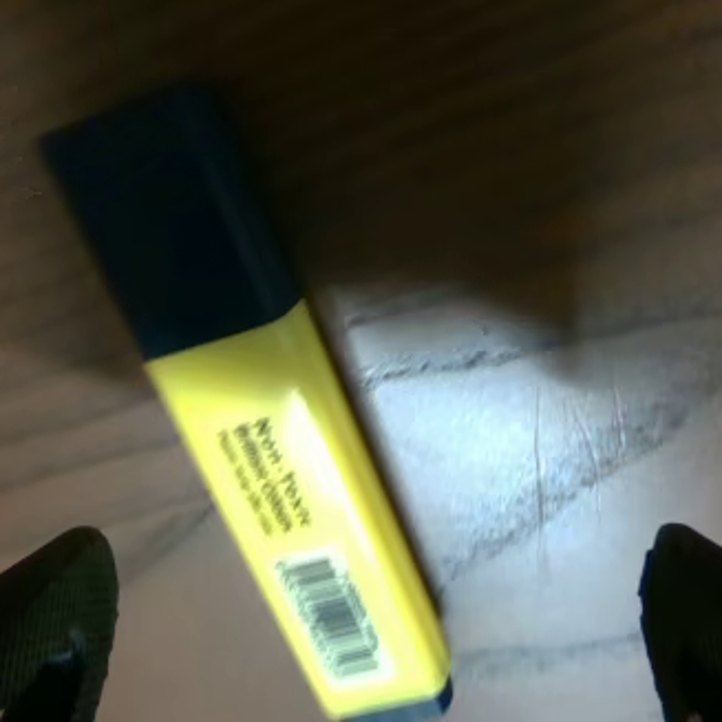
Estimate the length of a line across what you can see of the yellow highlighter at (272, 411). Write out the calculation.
Real span ≈ 2.4 cm
Opposite edges: (190, 448), (339, 382)
Span in pixels = √((339 - 190)² + (448 - 382)²) = 163 px
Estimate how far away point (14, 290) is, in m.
0.115
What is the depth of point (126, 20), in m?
0.100
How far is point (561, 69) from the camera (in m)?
0.100
